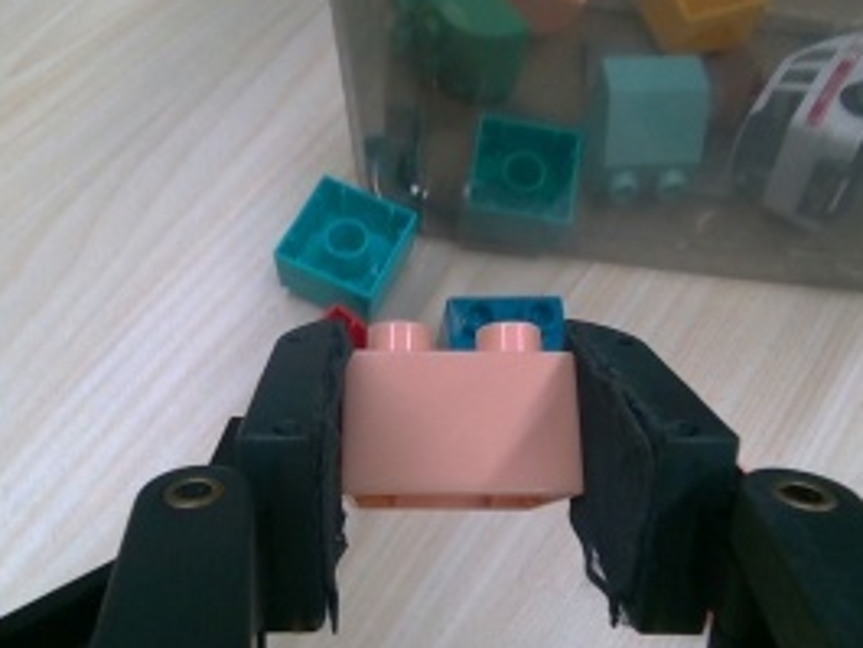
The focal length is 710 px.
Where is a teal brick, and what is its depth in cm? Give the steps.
Position in the image: (346, 249)
Endpoints: (319, 300), (367, 193)
Size in the image = √((367 - 319)² + (300 - 193)²) = 117 px
Real size ≈ 3.5 cm
Distance = focal length · real size / size in the image = 710 · 3.5 / 117 = 21.2 cm
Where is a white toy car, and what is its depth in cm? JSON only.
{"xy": [828, 92], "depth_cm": 14.4}
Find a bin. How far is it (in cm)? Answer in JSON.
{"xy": [682, 229], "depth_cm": 20.5}
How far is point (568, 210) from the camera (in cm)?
20.2
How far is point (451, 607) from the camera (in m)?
0.19
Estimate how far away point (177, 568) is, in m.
0.06
